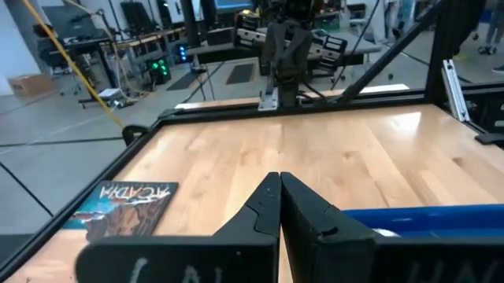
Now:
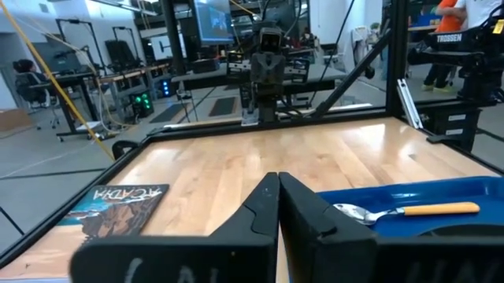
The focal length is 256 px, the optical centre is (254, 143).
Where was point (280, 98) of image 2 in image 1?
[302, 80]
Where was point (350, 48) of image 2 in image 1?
[381, 10]
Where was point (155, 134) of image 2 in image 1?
[167, 116]
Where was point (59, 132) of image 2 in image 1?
[81, 98]
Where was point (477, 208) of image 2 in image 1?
out of view
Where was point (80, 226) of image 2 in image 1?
[85, 232]
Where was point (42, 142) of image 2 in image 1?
[65, 109]
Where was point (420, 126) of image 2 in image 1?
[466, 118]
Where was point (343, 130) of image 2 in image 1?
[374, 119]
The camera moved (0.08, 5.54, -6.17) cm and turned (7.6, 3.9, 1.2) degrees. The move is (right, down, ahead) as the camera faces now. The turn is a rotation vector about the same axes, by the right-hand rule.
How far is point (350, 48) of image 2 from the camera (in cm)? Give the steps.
In image 1: (381, 10)
Lens distortion: small
Without the rotation = (381, 10) rotated by (-7.6, -3.9, -1.2) degrees = (351, 52)
Parallax in y = 52 - 48 = 4 px, too small to triangulate
Depth by eye ≈ 326.7 cm
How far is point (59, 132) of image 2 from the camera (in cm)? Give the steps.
In image 1: (81, 98)
Lens distortion: small
Without the rotation = (81, 98) rotated by (-7.6, -3.9, -1.2) degrees = (56, 135)
Parallax in x = 56 - 59 = -3 px, too small to triangulate
Depth by eye ≈ 442.4 cm
